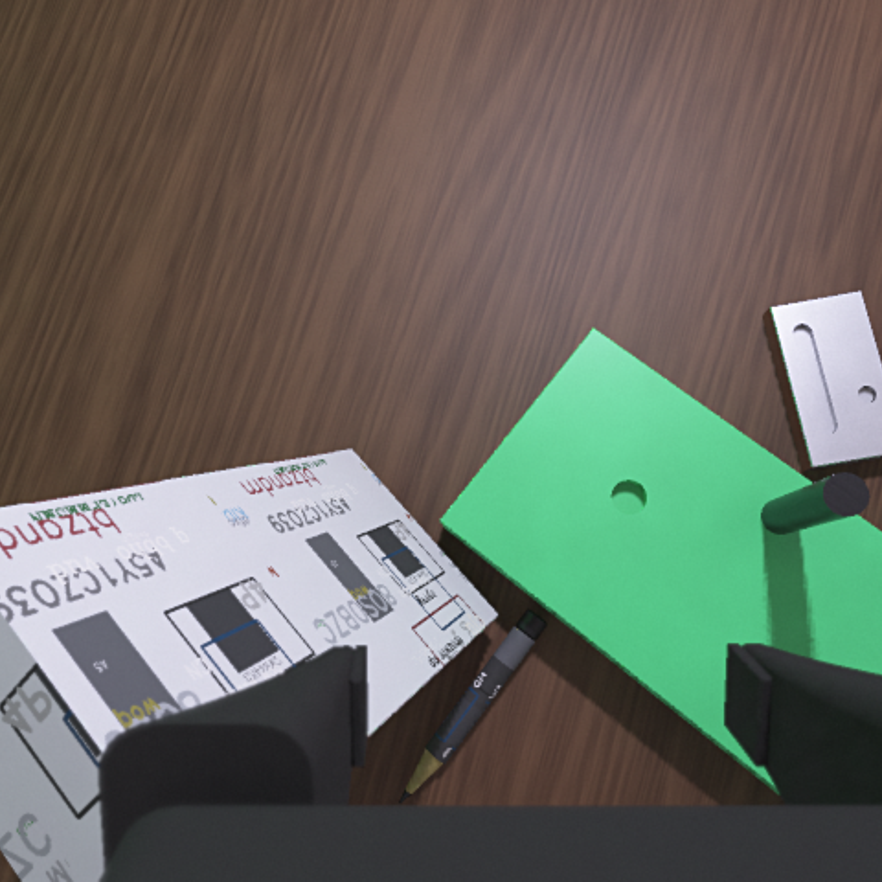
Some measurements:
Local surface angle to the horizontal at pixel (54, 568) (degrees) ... 69
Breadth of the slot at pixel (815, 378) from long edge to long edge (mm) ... 9
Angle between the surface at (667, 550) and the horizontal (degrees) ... 0
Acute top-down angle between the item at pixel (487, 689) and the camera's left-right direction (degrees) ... 53
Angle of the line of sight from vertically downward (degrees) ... 11
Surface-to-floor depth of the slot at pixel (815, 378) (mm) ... 4
